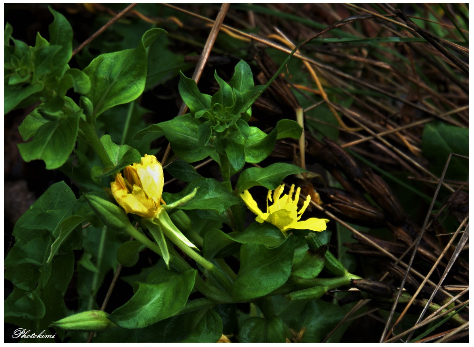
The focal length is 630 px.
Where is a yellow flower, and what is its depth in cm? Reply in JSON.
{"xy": [284, 211], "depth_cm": 22.2}
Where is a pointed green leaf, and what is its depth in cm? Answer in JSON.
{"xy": [119, 74], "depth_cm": 21.5}
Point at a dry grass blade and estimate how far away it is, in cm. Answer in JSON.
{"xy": [104, 28], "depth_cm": 28.2}
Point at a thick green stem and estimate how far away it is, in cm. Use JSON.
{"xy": [181, 266], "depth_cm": 22.0}
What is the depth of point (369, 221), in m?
0.278
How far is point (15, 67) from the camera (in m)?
0.195
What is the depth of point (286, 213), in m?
0.222
